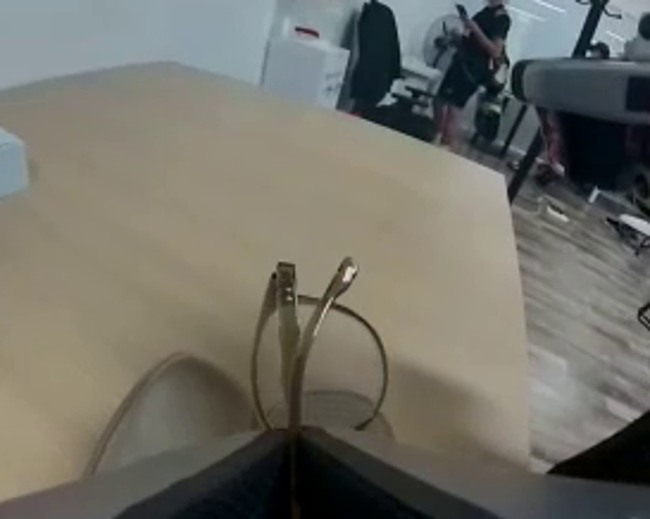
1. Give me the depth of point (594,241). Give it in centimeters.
Roughly 281.2 cm
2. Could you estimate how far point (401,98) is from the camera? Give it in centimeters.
Roughly 246.0 cm
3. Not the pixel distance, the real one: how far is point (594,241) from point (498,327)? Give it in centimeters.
Roughly 329.0 cm
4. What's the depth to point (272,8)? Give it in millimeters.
Roughly 1287 mm
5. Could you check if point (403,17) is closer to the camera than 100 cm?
No
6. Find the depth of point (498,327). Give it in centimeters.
Roughly 36.0 cm
